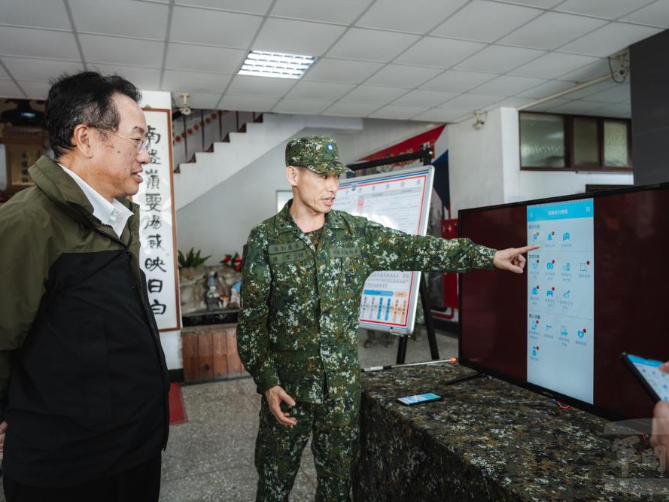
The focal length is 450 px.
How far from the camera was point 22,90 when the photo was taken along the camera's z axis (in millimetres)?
3805

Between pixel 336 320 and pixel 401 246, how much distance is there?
1.04ft

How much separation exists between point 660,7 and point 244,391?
3.99 m

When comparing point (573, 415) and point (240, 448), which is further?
point (240, 448)

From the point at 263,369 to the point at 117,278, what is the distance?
1.69 ft

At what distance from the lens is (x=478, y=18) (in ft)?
9.55

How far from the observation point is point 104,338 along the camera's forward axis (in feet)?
3.28

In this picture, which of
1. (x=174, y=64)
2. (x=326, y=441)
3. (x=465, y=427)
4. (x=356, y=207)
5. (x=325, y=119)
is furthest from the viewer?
(x=325, y=119)

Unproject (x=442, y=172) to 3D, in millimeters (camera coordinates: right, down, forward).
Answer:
(1394, -1015, 5826)

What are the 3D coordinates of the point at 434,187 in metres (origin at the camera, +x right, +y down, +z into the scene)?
(1.32, -0.84, 5.94)

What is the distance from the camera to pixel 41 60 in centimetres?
322

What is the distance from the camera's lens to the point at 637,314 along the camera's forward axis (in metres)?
0.84

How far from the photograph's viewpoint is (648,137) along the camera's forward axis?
11.2ft

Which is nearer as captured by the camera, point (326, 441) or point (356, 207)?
point (326, 441)

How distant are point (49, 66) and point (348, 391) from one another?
3.44 metres

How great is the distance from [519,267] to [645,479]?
488 mm

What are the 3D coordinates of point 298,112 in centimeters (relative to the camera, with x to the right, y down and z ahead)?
(-39, -151, 489)

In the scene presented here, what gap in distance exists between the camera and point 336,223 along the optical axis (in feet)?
4.94

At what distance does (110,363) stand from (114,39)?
108 inches

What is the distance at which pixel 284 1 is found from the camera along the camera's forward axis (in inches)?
103

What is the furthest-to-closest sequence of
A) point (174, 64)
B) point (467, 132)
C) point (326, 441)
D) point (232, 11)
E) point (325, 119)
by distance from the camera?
point (325, 119)
point (467, 132)
point (174, 64)
point (232, 11)
point (326, 441)

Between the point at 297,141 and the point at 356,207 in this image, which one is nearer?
the point at 297,141

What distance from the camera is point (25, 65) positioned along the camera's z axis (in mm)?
3293
